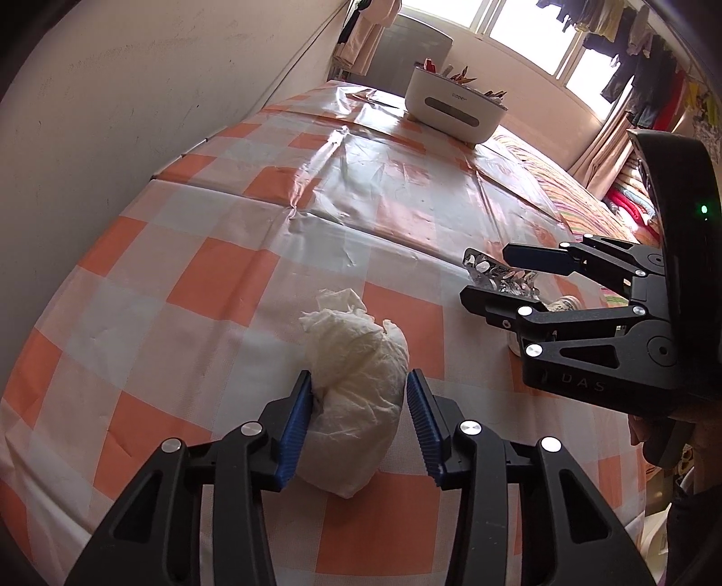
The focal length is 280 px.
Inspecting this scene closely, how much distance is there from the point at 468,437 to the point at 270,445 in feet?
0.191

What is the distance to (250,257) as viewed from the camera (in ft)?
0.535

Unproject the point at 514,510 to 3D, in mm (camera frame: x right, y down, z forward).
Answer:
(90, 121, 111)

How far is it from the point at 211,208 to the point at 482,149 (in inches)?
22.21

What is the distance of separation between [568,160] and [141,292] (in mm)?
3088

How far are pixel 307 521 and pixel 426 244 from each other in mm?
209

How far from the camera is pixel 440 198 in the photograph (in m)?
0.280

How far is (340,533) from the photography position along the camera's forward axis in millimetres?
91

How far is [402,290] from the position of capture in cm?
18.2

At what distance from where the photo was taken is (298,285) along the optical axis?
0.162 meters

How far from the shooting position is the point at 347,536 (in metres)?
0.091

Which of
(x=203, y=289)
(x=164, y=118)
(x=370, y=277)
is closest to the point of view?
(x=203, y=289)

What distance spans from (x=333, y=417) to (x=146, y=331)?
11.0 centimetres

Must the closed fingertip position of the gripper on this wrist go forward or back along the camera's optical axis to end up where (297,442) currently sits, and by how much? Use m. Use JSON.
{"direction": "back", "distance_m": 0.047}

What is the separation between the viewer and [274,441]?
7.3 cm

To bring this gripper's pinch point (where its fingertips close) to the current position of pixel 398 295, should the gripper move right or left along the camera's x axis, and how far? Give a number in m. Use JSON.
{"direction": "right", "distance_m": 0.025}

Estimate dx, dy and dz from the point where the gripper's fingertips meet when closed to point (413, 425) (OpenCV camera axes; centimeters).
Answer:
(2.7, 2.7, 0.1)

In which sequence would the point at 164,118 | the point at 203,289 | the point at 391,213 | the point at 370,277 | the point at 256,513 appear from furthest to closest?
the point at 164,118
the point at 391,213
the point at 370,277
the point at 203,289
the point at 256,513

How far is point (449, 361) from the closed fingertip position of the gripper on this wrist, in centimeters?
6.2

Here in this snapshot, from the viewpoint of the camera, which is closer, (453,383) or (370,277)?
(453,383)

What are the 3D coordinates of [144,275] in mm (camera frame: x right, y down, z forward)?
(-133, -19, 132)

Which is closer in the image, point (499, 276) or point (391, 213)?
point (499, 276)

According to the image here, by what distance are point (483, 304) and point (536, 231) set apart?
27.5 centimetres

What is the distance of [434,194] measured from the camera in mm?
282

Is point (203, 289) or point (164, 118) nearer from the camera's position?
point (203, 289)

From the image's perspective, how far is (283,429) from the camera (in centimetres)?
7.7

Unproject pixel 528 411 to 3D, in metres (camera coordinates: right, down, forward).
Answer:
(0.114, 0.072, 0.154)
